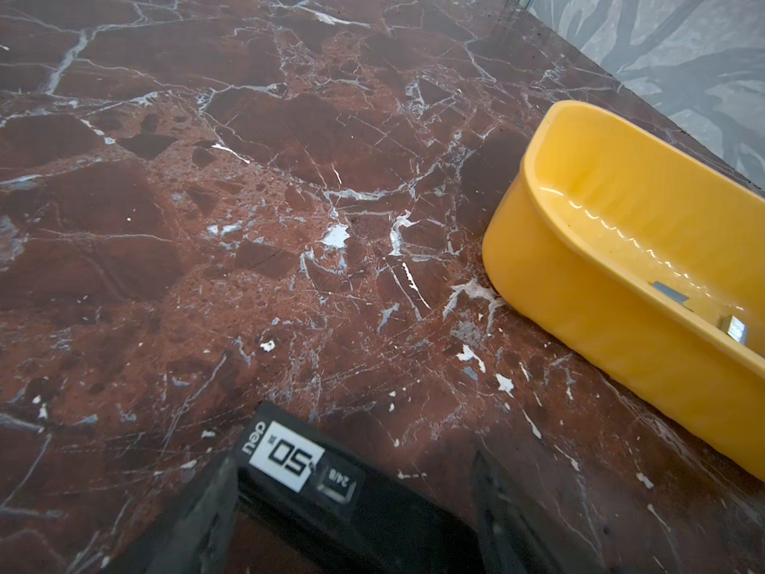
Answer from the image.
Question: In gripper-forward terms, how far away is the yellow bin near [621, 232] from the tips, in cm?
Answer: The yellow bin: 18.9cm.

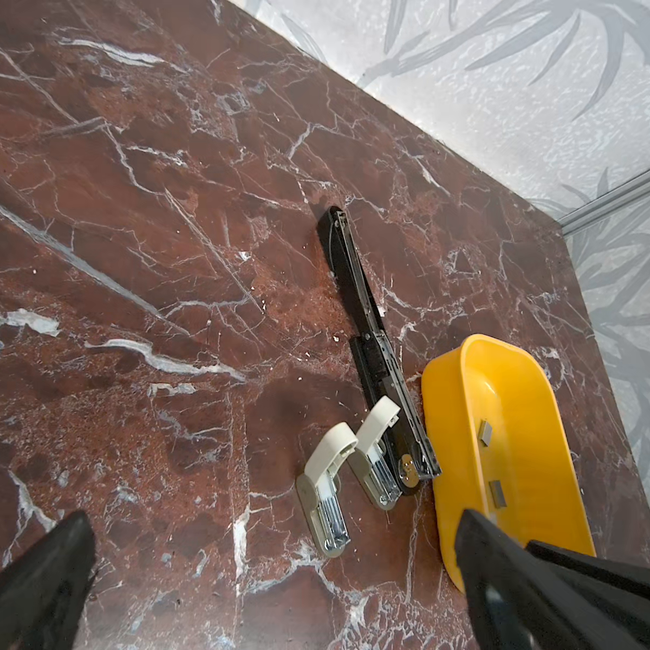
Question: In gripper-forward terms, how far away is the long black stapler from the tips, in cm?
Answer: The long black stapler: 19.9cm.

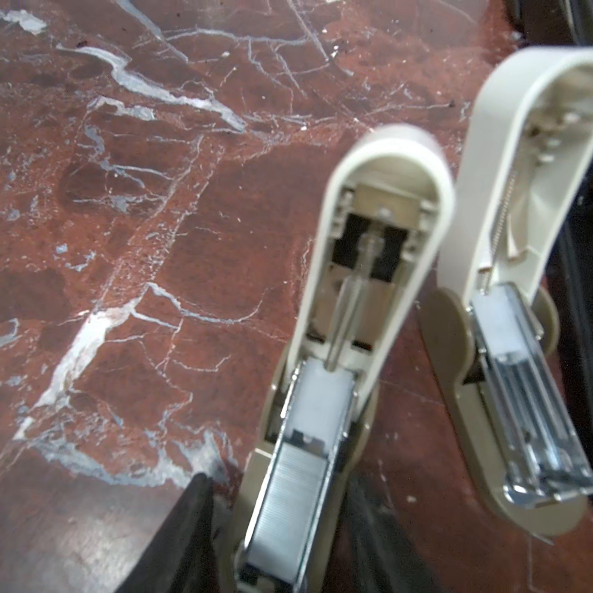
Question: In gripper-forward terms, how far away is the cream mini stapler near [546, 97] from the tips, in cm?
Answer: The cream mini stapler near [546, 97]: 1.8cm.

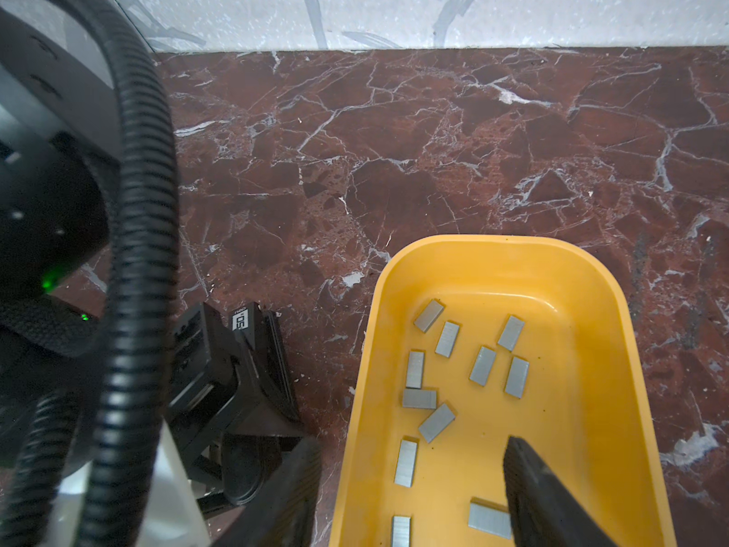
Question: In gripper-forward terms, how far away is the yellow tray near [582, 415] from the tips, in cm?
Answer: The yellow tray: 9.1cm.

